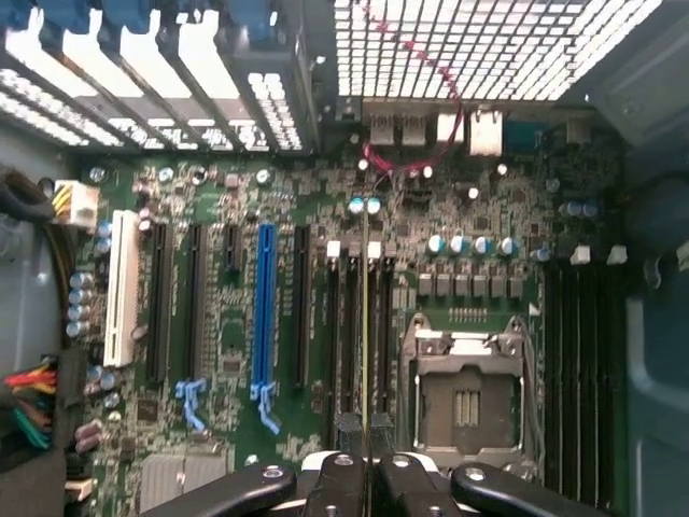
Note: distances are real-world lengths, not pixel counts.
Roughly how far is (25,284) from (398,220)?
0.677 ft

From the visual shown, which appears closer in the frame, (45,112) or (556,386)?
(45,112)

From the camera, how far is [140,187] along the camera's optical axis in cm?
24.2

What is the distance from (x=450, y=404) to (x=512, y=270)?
85 millimetres

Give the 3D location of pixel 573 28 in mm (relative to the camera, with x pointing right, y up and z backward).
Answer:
(86, 88, -157)

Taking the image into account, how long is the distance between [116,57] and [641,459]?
1.026ft

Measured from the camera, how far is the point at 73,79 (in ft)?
0.55

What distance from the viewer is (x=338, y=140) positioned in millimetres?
252

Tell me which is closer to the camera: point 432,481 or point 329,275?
point 432,481

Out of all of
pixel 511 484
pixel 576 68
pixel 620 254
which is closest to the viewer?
pixel 511 484

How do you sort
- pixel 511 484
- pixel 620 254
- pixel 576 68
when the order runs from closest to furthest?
pixel 511 484
pixel 576 68
pixel 620 254

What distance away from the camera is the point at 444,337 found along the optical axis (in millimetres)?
238

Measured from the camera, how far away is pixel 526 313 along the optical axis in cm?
24.4

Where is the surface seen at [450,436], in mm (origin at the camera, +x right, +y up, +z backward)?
(60, -97, -237)

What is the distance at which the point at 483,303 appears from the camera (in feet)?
0.80

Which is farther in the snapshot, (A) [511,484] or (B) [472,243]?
(B) [472,243]

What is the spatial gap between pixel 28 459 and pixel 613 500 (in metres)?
0.30

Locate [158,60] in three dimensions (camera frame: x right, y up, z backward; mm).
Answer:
(-67, 74, -152)

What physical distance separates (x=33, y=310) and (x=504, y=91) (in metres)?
0.27

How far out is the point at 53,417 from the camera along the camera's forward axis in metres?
0.22

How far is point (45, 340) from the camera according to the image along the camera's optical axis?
0.24 meters

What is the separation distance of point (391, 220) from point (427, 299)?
5.1 centimetres

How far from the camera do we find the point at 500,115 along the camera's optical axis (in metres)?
0.22
